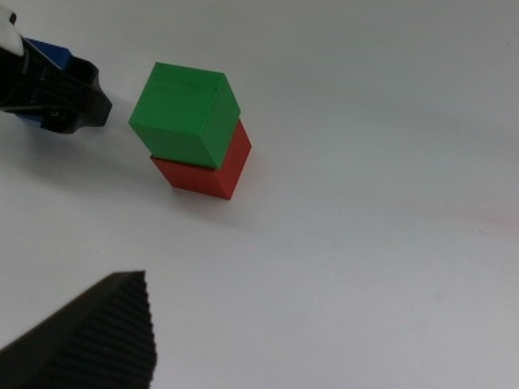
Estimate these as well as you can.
Q: Set the gripper width for the small solid bright-green cube: how wide is it? [centimetres] Answer in a sentence.
A: To fit around the small solid bright-green cube, the fingers should spread 7.0 centimeters.
Q: Let me know the depth of the small solid bright-green cube. [centimetres] Answer in a sentence.
A: The estimated depth of the small solid bright-green cube from the camera is 40.4 centimeters.
